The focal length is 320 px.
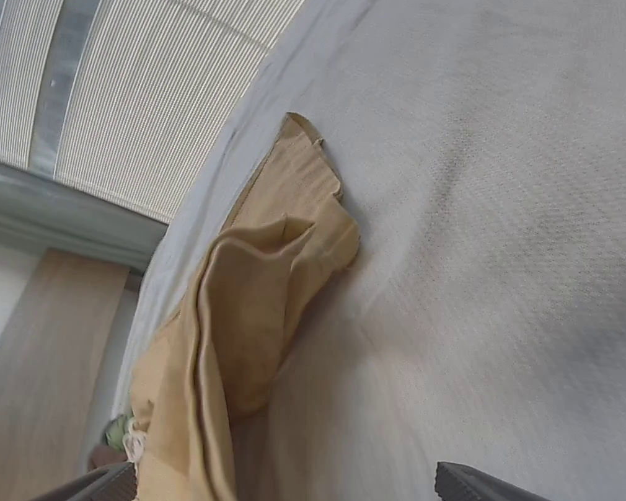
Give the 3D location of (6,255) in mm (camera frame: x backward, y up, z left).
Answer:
(-1047, 35, 1328)

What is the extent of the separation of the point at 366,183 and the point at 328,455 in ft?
0.49

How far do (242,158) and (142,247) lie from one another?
96.5 cm

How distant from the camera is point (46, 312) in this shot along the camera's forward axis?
37.89 inches

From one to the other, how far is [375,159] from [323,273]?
0.266ft

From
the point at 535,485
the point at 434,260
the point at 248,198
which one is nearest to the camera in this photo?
the point at 535,485

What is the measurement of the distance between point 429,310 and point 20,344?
1309 millimetres

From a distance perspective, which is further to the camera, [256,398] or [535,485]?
[256,398]

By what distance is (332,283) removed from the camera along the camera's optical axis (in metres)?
0.18

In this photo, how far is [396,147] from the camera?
0.18 meters

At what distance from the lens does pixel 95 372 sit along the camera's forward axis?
0.92m

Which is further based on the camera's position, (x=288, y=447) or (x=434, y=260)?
(x=288, y=447)

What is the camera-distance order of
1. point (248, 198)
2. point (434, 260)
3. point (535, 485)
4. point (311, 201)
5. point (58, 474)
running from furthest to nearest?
point (58, 474) > point (248, 198) > point (311, 201) > point (434, 260) > point (535, 485)

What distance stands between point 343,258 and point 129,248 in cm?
133.9

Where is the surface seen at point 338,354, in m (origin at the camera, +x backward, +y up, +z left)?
(-0.151, -0.050, -0.013)

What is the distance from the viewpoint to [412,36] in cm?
21.7

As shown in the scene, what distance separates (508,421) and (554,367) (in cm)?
2.1

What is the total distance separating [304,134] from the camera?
0.945ft

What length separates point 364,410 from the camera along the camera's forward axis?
0.410ft

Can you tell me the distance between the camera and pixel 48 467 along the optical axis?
619 millimetres

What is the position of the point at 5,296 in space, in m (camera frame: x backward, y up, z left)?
(-0.934, -0.130, 1.213)

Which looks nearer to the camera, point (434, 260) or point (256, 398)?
point (434, 260)

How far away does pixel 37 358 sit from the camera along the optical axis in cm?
83.1
